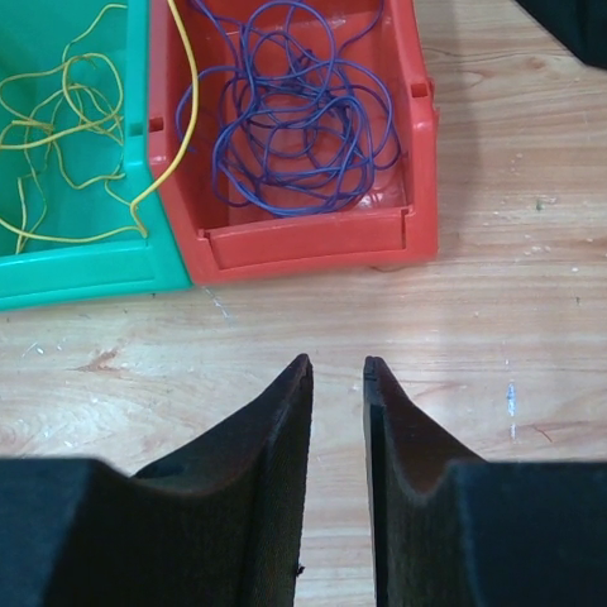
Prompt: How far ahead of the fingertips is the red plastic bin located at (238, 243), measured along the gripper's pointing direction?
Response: around 102 millimetres

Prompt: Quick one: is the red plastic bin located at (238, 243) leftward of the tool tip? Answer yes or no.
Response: yes

